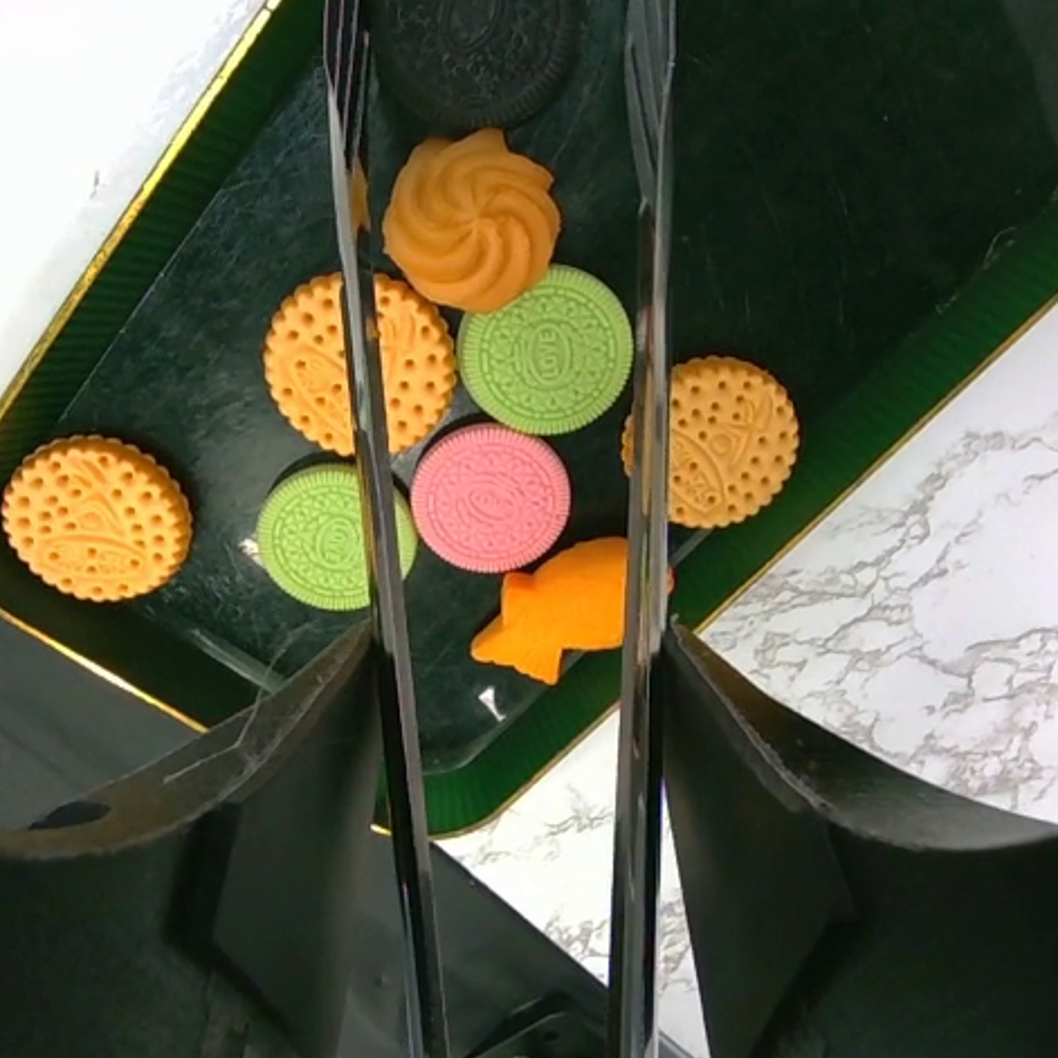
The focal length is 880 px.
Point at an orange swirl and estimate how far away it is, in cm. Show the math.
Position in the image: (475, 219)
Endpoints: (447, 306), (500, 131)
Span in pixels = √((500 - 447)² + (306 - 131)²) = 183 px
Real span ≈ 4.1 cm
Depth = focal length × real span / span in pixels = 880 × 4.1 / 183 = 19.7 cm
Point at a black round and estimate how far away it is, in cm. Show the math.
Position in the image: (479, 39)
Endpoints: (374, 60), (573, 60)
Span in pixels = 573 - 374 = 199 px
Real span ≈ 4.5 cm
Depth = focal length × real span / span in pixels = 880 × 4.5 / 199 = 19.9 cm
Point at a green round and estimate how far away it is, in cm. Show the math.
Position in the image: (549, 351)
Endpoints: (517, 300), (587, 426)
Span in pixels = √((587 - 517)² + (426 - 300)²) = 144 px
Real span ≈ 3.8 cm
Depth = focal length × real span / span in pixels = 880 × 3.8 / 144 = 23.2 cm
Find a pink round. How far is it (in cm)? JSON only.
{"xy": [490, 495], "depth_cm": 24.3}
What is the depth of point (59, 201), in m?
0.214
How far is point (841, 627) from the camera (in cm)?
28.5
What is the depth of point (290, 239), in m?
0.218
